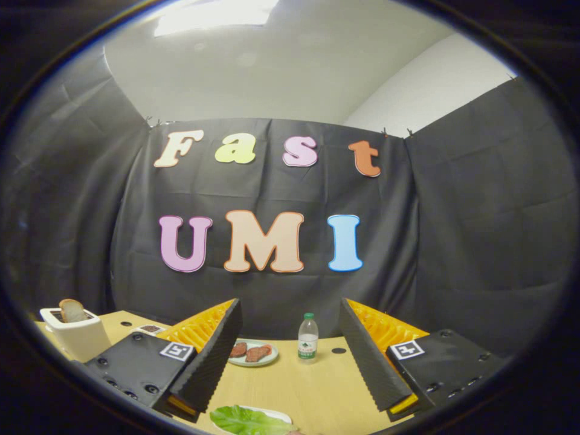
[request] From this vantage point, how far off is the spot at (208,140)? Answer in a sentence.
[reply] The distance between the lens and the spot at (208,140) is 102.8 centimeters.
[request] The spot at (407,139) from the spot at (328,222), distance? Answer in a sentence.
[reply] From the spot at (407,139) to the spot at (328,222) it is 90.8 centimeters.
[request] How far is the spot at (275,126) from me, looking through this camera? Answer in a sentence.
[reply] The distance between the camera and the spot at (275,126) comes out to 109.3 centimeters.
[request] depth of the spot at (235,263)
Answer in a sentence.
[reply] The camera is separated from the spot at (235,263) by 84.5 centimeters.
